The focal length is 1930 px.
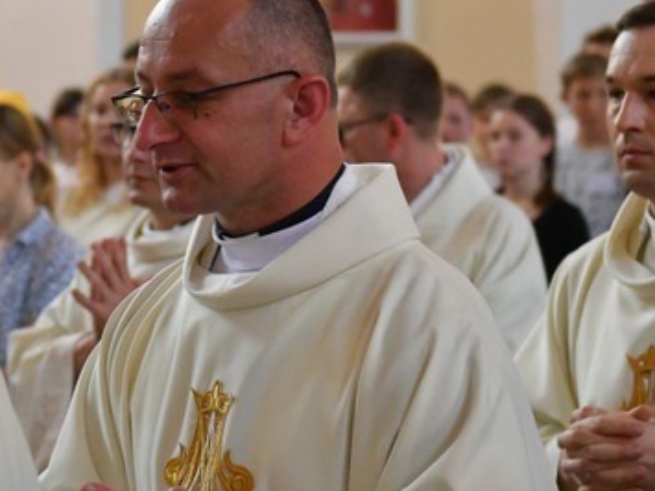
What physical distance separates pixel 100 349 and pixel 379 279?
67 centimetres

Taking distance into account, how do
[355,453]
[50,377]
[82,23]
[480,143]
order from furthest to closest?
[82,23] → [480,143] → [50,377] → [355,453]

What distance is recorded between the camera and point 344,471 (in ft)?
10.4

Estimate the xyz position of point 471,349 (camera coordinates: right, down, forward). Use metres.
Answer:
(0.23, 0.17, 3.18)

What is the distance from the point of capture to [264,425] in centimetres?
326

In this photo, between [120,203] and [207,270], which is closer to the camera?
[207,270]

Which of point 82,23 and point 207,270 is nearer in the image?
point 207,270

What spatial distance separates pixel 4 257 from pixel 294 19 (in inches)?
125

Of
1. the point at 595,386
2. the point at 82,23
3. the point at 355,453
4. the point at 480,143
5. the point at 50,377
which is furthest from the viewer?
the point at 82,23

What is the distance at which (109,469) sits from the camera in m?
3.57

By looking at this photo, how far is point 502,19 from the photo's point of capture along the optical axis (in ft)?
43.2

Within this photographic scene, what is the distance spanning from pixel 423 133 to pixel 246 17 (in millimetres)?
2839

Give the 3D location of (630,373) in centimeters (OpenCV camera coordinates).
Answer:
(69, 29, 449)

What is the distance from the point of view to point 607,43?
30.6ft

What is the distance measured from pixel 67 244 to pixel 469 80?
23.7 feet

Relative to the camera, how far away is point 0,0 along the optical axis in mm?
12341

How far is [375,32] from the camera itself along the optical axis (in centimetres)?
1304

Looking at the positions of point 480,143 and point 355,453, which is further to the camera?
point 480,143

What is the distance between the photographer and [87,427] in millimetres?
3637

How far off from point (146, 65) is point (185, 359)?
523 millimetres

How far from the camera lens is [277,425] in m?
3.24

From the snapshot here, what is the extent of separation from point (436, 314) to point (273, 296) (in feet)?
0.96

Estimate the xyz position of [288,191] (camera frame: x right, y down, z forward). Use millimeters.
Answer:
(-67, -95, 3356)
